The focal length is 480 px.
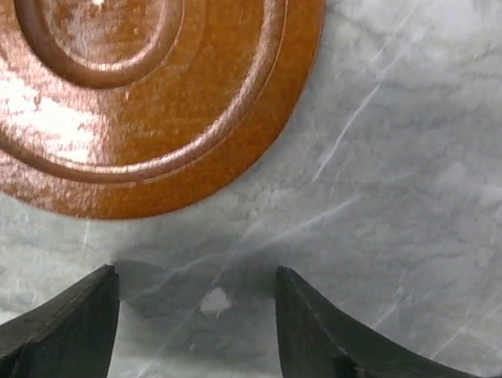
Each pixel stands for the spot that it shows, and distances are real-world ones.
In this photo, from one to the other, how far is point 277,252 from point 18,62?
91 mm

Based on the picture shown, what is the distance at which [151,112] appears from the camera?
12.8 cm

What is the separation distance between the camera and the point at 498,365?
0.17 meters

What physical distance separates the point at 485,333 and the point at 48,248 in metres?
0.14

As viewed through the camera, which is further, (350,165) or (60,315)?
(350,165)

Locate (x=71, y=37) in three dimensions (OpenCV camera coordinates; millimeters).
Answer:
(-47, -40, 124)

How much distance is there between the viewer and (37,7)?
0.12m

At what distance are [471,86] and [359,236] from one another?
51 mm

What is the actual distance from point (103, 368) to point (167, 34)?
0.300 ft

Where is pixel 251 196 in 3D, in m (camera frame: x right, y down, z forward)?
(0.000, 0.002, 0.142)

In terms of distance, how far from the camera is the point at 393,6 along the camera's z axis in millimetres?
128

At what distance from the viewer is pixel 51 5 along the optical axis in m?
0.12

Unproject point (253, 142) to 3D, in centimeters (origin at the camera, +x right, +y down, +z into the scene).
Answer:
(0.0, -1.3, 13.1)

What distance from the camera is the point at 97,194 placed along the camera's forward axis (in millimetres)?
134

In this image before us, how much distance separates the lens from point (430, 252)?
5.92 inches

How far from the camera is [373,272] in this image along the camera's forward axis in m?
0.15

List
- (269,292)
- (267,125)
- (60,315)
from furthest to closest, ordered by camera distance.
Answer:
(269,292), (267,125), (60,315)

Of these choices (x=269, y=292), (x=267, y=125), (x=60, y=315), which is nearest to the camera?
(x=60, y=315)

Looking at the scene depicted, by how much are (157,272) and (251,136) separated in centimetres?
5.3

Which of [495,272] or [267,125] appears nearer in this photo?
[267,125]

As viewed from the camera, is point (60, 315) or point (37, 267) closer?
point (60, 315)

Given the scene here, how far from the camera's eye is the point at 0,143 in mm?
127
